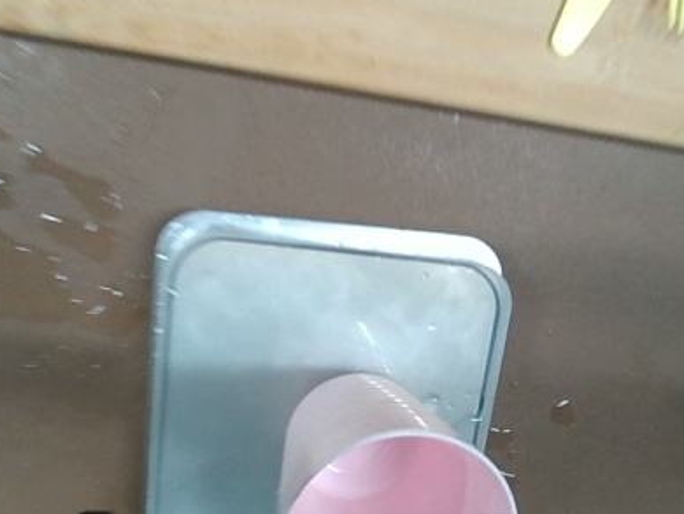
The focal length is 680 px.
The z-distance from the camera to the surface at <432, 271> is 276 millimeters.
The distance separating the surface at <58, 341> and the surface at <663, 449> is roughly 304 millimeters.
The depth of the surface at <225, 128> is 294 millimeters.
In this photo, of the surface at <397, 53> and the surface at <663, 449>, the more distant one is the surface at <663, 449>.
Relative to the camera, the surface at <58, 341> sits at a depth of 300 millimeters.
